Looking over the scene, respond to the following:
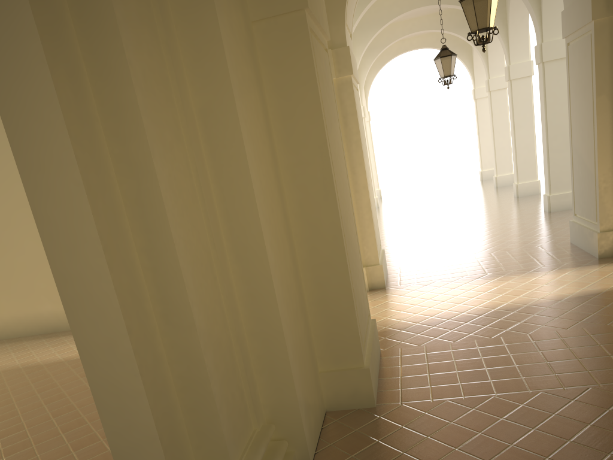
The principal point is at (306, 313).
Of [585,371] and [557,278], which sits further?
[557,278]

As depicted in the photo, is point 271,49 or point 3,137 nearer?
point 271,49

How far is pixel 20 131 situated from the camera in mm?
2733

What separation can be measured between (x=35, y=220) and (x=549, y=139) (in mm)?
13090

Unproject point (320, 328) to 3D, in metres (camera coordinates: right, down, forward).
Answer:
(0.14, 0.14, 5.06)

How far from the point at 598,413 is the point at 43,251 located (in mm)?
9899

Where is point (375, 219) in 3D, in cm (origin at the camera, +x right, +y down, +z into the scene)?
(130, -177, 985)

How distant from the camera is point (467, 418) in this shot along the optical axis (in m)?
4.65

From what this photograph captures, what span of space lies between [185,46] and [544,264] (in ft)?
24.0

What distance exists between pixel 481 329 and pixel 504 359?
1.00 meters

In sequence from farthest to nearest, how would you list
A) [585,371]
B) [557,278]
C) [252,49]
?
1. [557,278]
2. [585,371]
3. [252,49]

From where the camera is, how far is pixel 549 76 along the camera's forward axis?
12.5m

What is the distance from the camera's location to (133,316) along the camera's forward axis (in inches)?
121

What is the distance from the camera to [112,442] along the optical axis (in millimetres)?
3255

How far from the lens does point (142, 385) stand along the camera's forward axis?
10.1 feet

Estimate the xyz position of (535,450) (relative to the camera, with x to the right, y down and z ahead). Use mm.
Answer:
(1758, 1047, 4026)

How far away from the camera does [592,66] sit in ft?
26.2

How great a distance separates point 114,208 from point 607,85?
7994 millimetres

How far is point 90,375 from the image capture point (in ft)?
10.3

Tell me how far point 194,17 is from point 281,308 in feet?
6.81

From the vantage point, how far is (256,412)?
4.11 meters

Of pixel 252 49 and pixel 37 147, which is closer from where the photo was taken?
pixel 37 147

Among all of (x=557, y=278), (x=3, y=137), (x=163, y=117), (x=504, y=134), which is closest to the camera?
(x=163, y=117)
